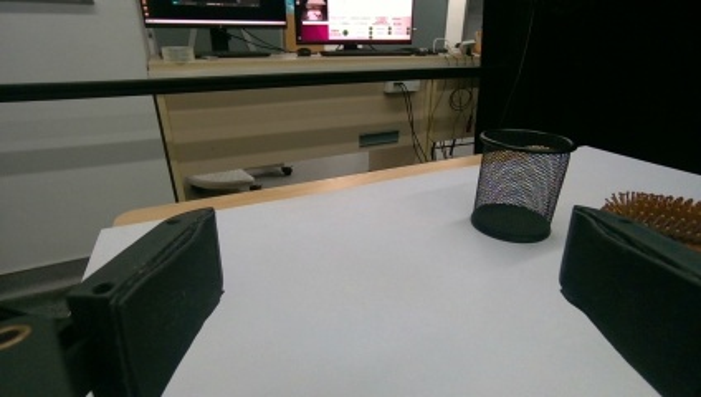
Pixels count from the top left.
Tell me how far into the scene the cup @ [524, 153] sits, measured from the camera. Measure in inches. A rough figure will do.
13
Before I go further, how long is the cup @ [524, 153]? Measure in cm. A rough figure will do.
12
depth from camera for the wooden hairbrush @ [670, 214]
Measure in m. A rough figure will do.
0.36
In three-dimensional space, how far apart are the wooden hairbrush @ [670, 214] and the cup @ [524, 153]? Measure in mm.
177
